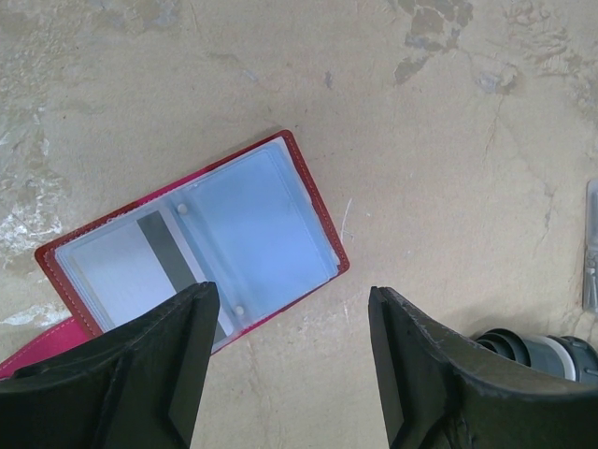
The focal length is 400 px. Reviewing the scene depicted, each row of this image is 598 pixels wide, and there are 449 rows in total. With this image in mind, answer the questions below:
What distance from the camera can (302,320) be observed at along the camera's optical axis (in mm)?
274

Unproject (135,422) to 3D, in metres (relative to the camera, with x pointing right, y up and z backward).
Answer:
(-0.033, -0.039, -0.080)

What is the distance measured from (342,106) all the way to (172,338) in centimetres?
21.2

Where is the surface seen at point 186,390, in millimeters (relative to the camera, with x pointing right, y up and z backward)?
(-31, -46, -112)

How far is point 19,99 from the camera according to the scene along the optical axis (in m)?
0.210

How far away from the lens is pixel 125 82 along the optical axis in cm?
22.6

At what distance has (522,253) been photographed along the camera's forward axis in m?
0.342

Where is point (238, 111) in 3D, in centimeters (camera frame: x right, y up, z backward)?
(-3.7, 6.9, -24.9)

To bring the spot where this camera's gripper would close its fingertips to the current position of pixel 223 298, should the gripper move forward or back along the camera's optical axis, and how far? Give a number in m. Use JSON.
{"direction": "forward", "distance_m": 0.095}

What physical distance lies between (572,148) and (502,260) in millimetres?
127

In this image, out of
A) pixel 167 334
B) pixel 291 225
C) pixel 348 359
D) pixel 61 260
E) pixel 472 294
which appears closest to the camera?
pixel 167 334

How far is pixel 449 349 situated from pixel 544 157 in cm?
32.8

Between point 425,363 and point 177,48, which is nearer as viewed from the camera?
point 425,363

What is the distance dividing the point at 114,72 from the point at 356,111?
15.1cm

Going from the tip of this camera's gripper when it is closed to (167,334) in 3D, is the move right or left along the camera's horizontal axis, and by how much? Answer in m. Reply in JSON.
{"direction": "left", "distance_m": 0.029}

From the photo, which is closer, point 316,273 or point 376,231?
point 316,273

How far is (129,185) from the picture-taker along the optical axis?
0.231 m

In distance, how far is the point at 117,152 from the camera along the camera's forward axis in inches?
8.94

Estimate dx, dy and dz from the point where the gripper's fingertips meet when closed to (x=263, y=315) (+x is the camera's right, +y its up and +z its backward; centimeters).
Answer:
(-2.0, -3.3, -10.9)

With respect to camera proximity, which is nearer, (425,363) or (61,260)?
(425,363)

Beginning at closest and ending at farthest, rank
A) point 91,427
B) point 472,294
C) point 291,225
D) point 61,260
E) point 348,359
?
point 91,427 < point 61,260 < point 291,225 < point 348,359 < point 472,294

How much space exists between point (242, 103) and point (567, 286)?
0.338m

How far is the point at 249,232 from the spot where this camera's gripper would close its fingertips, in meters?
0.105

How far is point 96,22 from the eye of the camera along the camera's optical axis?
0.219 meters

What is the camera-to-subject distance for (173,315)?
106 mm

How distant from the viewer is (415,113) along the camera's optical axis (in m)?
0.293

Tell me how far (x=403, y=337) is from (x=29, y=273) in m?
0.207
